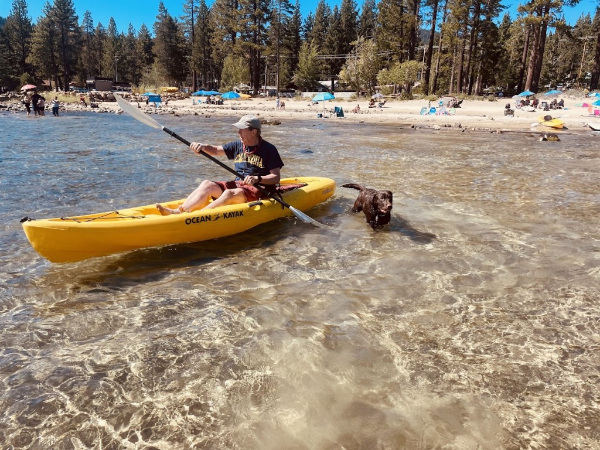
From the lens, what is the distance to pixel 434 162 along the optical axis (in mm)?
12680

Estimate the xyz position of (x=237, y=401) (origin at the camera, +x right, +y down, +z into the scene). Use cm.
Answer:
(-44, 125, 281)

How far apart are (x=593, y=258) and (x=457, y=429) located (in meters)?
3.96

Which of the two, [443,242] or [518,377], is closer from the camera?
[518,377]

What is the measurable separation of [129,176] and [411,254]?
7583mm

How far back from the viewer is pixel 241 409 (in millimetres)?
2740

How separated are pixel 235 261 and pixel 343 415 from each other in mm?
2830

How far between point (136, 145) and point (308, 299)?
14282 millimetres

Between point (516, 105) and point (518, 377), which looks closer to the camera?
point (518, 377)

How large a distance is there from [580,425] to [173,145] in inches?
637

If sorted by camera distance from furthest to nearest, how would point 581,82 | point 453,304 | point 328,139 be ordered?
point 581,82 → point 328,139 → point 453,304

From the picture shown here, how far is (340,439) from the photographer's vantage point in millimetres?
2492

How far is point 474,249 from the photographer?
559 cm

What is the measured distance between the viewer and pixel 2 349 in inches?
130

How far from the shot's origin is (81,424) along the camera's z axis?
257 centimetres

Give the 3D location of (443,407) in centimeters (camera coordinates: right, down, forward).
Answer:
(100, 127, 275)

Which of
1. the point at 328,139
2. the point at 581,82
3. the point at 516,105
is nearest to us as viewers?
the point at 328,139

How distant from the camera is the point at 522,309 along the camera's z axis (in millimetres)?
4000

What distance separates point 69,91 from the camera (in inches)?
2562

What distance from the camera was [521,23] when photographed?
3322 centimetres

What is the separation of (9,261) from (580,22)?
88.1m

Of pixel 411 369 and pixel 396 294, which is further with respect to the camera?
pixel 396 294

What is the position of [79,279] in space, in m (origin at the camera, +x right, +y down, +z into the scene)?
(-2.54, 0.62, 4.55)
